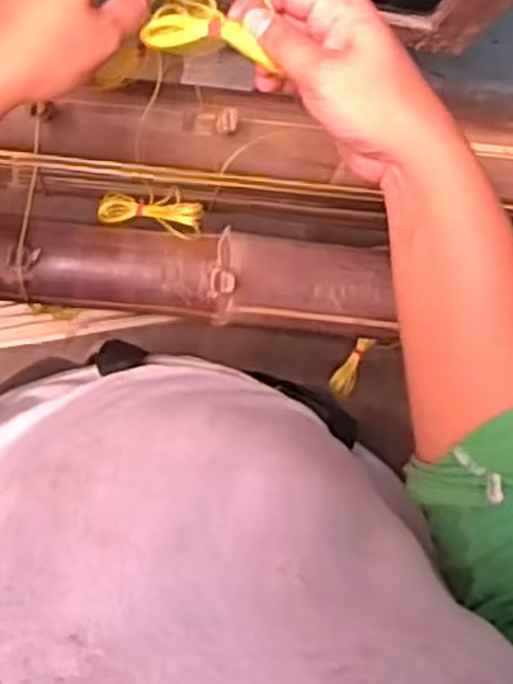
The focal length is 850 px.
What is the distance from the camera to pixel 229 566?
0.331 m

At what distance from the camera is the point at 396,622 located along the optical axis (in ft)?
1.016

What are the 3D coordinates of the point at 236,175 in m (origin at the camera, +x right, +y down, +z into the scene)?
(-0.016, -0.128, 0.633)

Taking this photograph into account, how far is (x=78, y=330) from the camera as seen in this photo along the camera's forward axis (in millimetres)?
1448

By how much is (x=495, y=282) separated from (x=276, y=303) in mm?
236

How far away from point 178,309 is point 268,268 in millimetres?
76

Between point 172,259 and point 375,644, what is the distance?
39.2cm

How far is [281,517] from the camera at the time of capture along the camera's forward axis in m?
0.372

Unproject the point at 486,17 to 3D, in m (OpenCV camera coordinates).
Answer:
(0.223, -0.319, 0.811)

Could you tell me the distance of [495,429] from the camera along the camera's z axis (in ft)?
1.456

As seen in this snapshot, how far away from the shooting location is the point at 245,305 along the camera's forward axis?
65.6 centimetres

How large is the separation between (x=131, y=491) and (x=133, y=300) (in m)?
0.298

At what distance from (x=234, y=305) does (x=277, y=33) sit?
0.814 ft

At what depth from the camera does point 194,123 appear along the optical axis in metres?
0.632

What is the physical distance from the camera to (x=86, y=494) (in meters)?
0.363

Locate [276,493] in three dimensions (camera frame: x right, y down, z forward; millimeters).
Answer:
(7, 63, 389)

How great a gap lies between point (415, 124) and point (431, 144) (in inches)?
0.49

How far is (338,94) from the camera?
44.0 cm
